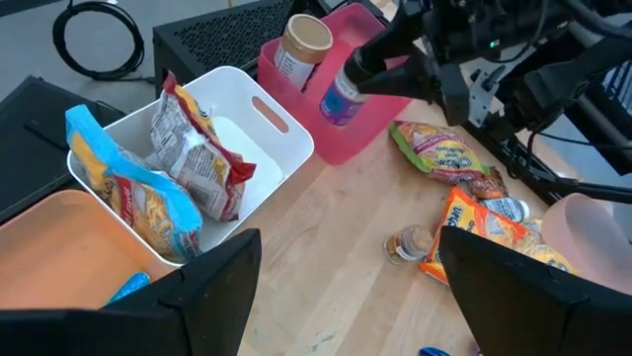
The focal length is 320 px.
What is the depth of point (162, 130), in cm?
27.8
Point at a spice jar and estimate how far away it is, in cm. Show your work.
Pixel: (409, 242)
Edge pixels: (387, 256), (430, 235)
Size in pixels = sqrt((430 - 387)^2 + (256 - 235)^2) = 48 px
True size ≈ 6.3 cm
Depth = focal length * true size / size in pixels = 320 * 6.3 / 48 = 42.0 cm
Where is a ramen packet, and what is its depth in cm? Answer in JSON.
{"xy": [143, 196], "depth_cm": 22.8}
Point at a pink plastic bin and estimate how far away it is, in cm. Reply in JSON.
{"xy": [354, 25], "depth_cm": 56.8}
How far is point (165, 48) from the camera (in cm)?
78.3
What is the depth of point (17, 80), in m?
1.128
